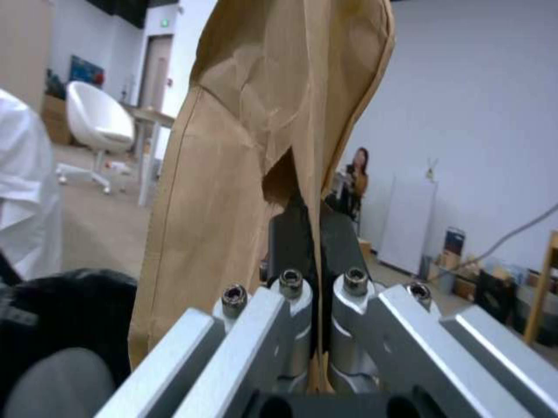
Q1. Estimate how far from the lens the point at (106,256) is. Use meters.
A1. It's 1.523 m away.

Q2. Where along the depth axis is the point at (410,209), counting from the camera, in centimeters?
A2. About 377.1 cm from the camera.

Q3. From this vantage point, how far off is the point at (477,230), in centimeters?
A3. Somewhere near 348.9 cm.

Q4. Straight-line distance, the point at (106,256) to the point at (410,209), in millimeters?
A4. roughly 3526 mm

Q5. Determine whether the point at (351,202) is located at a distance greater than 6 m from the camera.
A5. no

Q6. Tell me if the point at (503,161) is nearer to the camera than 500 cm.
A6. yes

